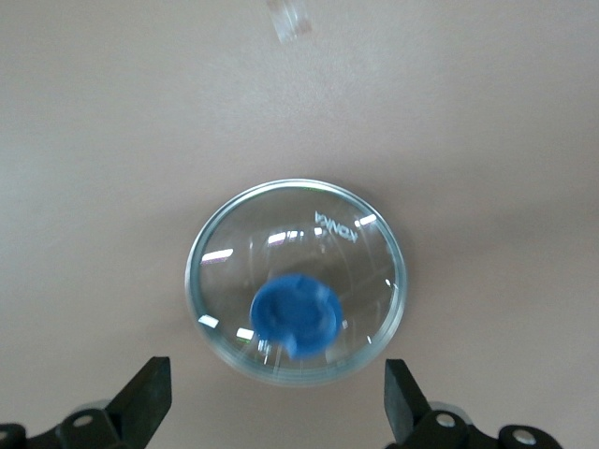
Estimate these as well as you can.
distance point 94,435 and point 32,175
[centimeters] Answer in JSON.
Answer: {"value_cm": 23.8}
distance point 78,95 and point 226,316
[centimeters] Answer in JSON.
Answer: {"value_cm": 19.2}
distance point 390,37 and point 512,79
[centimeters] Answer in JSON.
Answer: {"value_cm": 9.0}
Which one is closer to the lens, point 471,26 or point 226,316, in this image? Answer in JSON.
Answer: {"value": "point 471,26"}
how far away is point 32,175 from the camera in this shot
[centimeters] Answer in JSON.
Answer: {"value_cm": 26.2}
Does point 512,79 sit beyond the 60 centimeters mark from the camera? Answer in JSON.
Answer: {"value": false}
